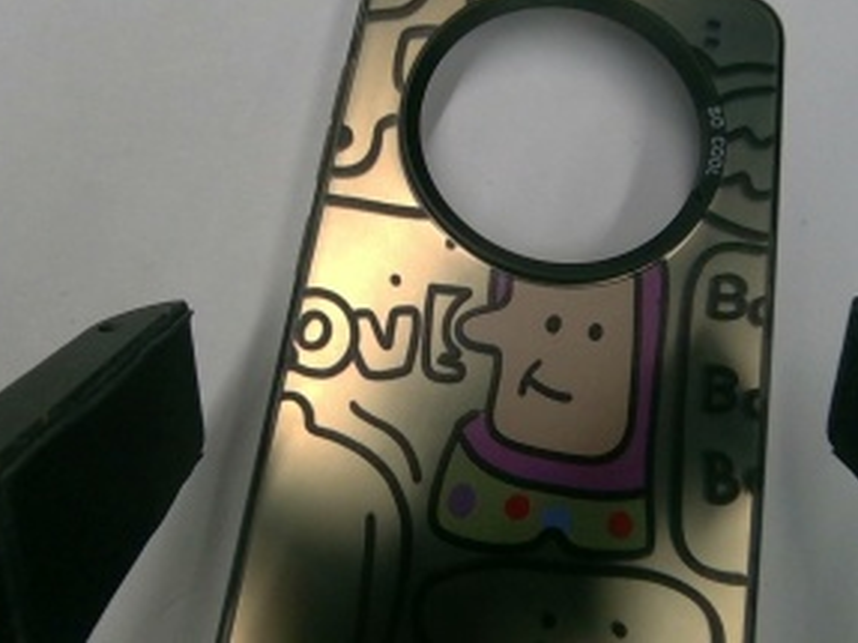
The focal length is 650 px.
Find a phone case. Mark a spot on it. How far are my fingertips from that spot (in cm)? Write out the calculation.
Where the fingertips would meet: at (501, 327), depth ~ 11.4 cm
Phone case: at (509, 480), depth ~ 10.1 cm
Ahead = object depth - fingertip depth = 10.1 - 11.4 = -1.3 cm
Right of the fingertips ~ 0.0 cm
Down from the fingertips ~ 2.3 cm
Total distance = sqrt(ahead**2 + right**2 + down**2) = sqrt((-1.3)**2 + 0.0**2 + 2.3**2) = 2.6 cm
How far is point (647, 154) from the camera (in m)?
0.12
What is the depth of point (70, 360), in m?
0.07
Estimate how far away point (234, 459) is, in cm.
10.9
